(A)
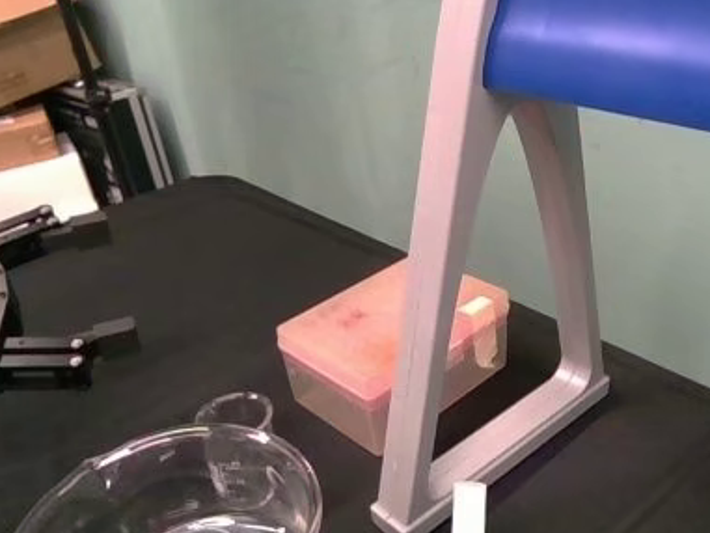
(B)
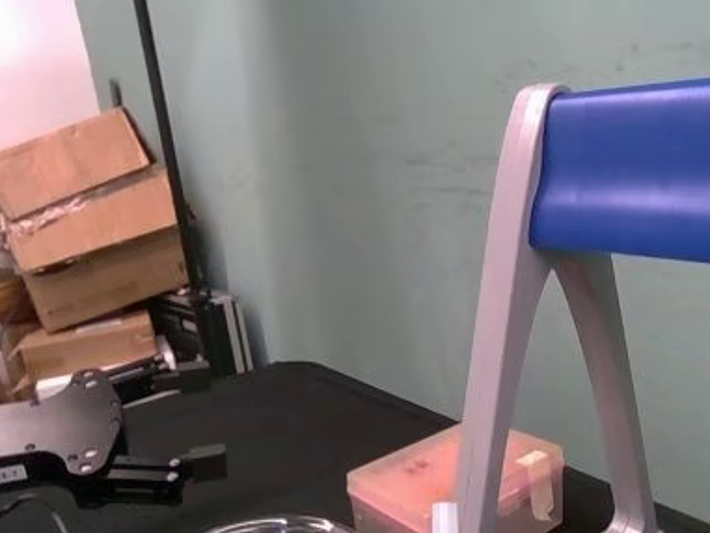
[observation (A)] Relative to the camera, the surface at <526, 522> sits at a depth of 346 mm.
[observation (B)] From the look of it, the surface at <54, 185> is 1748 mm from the camera.
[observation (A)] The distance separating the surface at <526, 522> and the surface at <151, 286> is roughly 384 mm.
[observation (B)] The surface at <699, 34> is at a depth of 660 mm.
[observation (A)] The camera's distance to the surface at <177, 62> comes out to 1507 mm.
